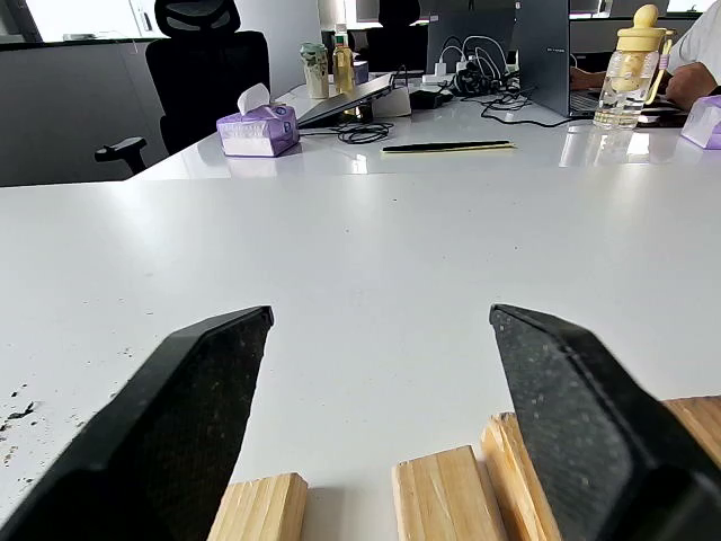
Question: How do the point at x=34, y=292 and the point at x=197, y=517 compare, which is closer to the camera?
Answer: point at x=197, y=517

Question: How do the point at x=548, y=442 and the point at x=257, y=320 compare, which is closer to the camera?
Answer: point at x=548, y=442

Question: How do the point at x=419, y=371 and the point at x=210, y=355 compare, which is closer to the camera?
Answer: point at x=210, y=355

Question: What's the camera's distance to the point at x=439, y=381 (centimetres)? Digits only.
Answer: 21.1

Question: Calculate the distance from the point at x=197, y=517 to the point at x=548, y=442. Give it in centimetres. Digits only.
Answer: 6.9

Question: Estimate the true distance between the point at x=34, y=292 and the point at x=257, y=320. Give it in centimetres. Digits only.
Answer: 35.0

